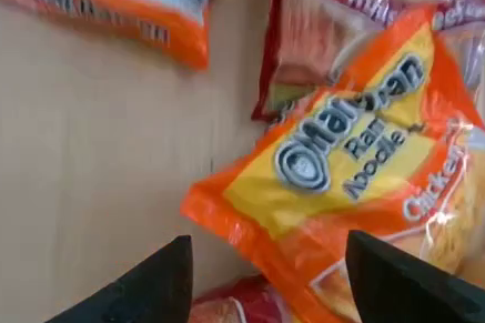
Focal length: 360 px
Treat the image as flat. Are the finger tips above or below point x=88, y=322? Above.
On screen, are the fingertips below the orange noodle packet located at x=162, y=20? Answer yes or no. Yes.
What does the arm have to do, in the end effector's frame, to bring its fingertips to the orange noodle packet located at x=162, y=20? 1.6 inches to the left / 2.8 inches up / 2.7 inches forward.
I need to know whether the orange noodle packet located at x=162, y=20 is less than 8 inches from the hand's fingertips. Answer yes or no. Yes.
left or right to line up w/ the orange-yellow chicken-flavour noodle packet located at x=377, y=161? Right.
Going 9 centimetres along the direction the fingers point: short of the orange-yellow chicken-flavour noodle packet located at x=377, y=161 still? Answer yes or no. No.
